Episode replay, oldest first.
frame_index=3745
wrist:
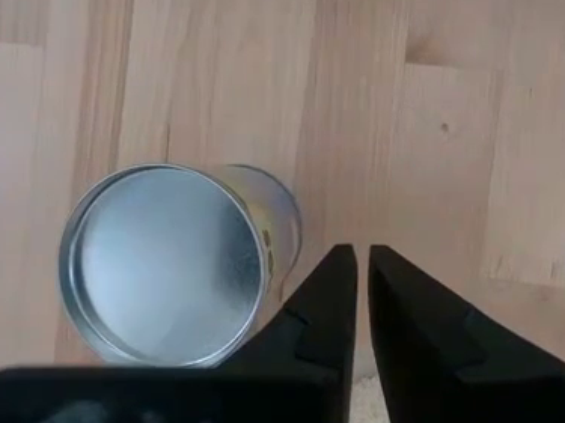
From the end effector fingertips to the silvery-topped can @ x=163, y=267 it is 7.5 cm.
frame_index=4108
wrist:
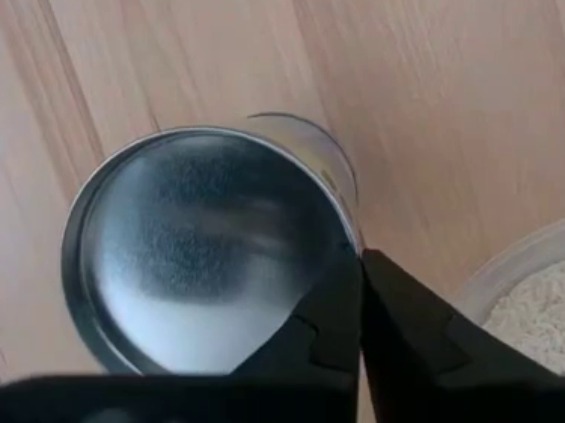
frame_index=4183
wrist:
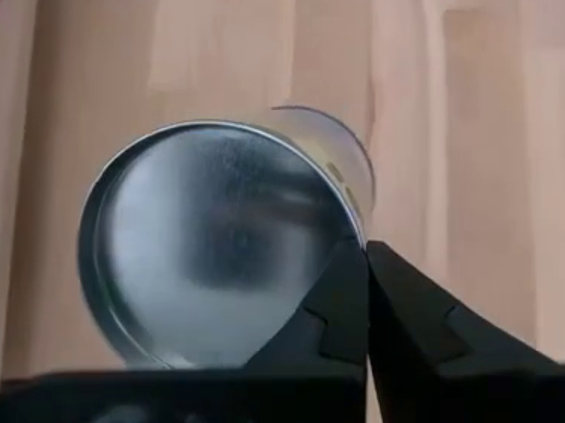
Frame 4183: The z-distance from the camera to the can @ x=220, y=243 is 11.6 cm.
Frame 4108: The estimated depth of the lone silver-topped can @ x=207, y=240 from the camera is 10.9 cm.
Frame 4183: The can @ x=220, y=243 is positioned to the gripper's left.
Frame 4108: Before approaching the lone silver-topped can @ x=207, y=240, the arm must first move 3.6 cm left and 0.6 cm up.
